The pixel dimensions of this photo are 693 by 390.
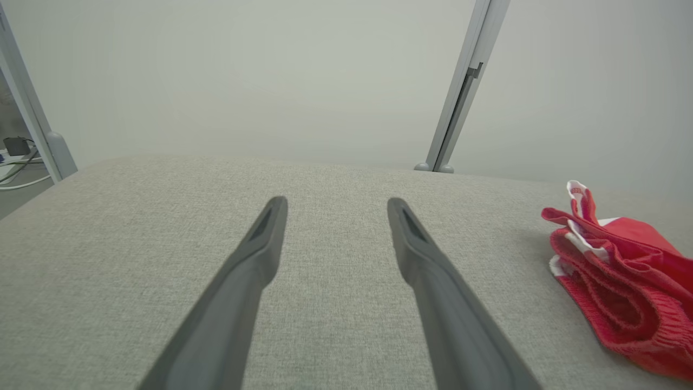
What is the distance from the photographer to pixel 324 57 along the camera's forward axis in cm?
57.0

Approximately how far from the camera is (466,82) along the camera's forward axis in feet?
2.02

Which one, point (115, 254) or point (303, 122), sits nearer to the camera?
point (115, 254)

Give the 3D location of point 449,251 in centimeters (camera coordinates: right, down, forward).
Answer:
(10.1, 6.3, 25.5)

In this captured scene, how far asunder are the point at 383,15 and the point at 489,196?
416 millimetres

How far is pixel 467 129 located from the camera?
0.67 metres

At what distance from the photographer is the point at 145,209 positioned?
268 mm

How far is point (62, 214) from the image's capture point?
0.841ft

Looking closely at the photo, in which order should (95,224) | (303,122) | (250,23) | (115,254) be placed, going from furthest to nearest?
(303,122) → (250,23) → (95,224) → (115,254)

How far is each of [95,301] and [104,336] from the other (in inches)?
1.32

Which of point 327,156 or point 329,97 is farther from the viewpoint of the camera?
point 327,156

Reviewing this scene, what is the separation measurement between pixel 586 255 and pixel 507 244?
2.70 inches

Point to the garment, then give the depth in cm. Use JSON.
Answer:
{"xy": [622, 277], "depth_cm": 18.7}

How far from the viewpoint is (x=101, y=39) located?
1.754 feet

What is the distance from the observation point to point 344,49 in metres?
0.56

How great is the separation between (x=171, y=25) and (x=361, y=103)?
0.43 meters

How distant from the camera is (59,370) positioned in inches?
5.64

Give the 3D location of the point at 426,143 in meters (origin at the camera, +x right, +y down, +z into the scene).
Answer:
(0.211, -0.110, 0.686)
